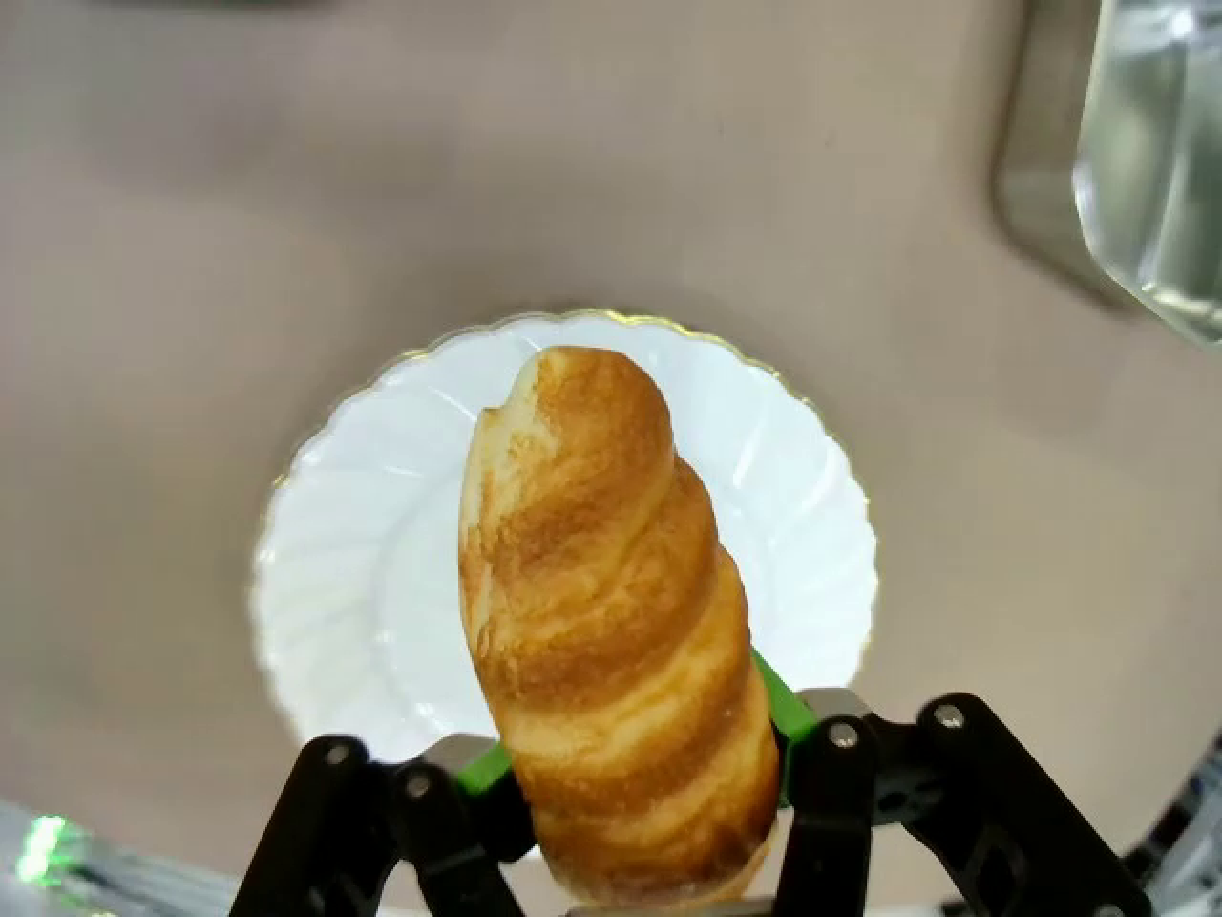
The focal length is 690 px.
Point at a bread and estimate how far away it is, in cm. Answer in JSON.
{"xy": [604, 602], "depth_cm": 9.8}
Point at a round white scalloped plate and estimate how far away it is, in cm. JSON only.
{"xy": [354, 597], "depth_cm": 22.6}
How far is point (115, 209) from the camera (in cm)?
17.2
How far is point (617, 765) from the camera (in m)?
0.095
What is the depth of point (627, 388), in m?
0.105
